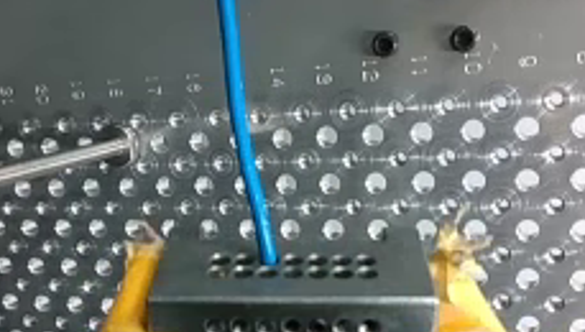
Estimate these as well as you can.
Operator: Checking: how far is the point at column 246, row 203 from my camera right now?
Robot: 341 millimeters
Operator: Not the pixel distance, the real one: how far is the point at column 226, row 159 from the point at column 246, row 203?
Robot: 21 millimeters
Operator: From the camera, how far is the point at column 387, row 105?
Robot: 313 millimeters
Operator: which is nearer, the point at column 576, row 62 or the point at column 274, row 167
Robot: The point at column 576, row 62
